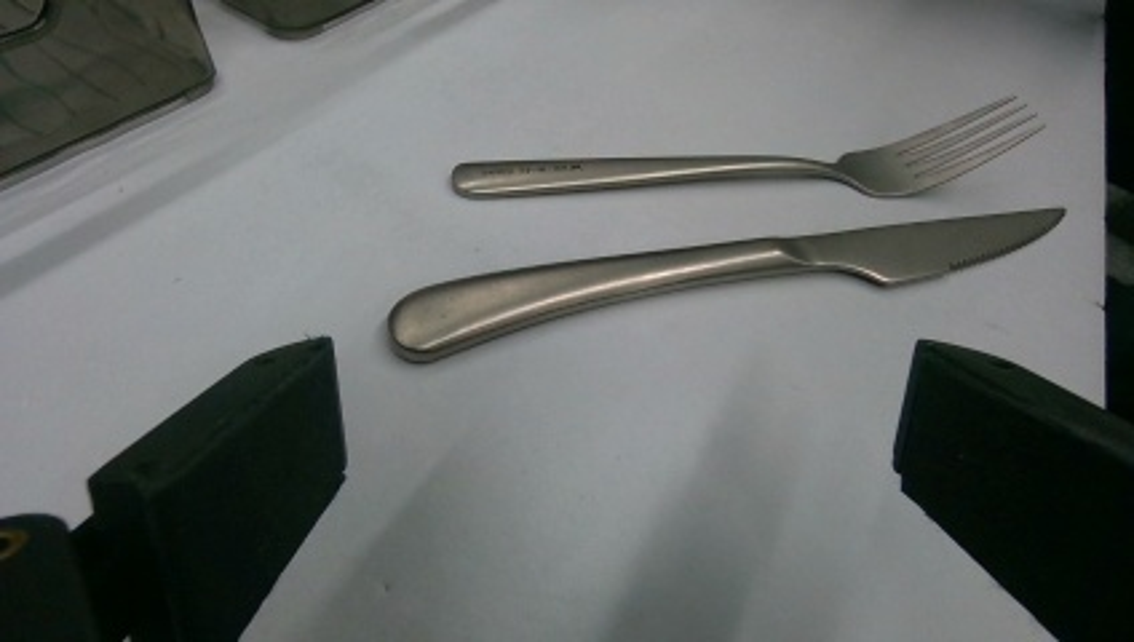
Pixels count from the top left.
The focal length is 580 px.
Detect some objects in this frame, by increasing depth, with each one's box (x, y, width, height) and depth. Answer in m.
1. silver metal knife: [388, 209, 676, 152]; 0.138 m
2. silver metal fork: [452, 96, 591, 102]; 0.212 m

